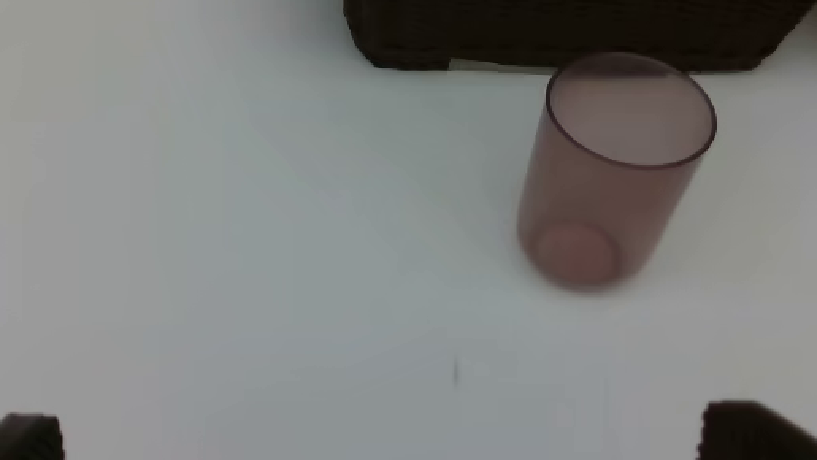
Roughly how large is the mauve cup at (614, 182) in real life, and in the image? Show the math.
Actual span: about 10.2 cm
Endpoints: (590, 285), (644, 57)
Span in pixels = sqrt((644 - 590)^2 + (285 - 57)^2) = 234 px
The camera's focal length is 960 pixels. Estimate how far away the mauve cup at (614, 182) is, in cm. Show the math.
Distance = focal length * actual span / span in pixels = 960 * 10.2 / 234 = 41.8 cm
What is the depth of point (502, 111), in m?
0.52
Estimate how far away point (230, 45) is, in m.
0.55
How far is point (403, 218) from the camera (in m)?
0.47
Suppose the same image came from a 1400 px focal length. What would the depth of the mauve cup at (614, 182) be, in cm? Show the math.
Distance = focal length * actual span / span in pixels = 1400 * 10.2 / 234 = 61.0 cm
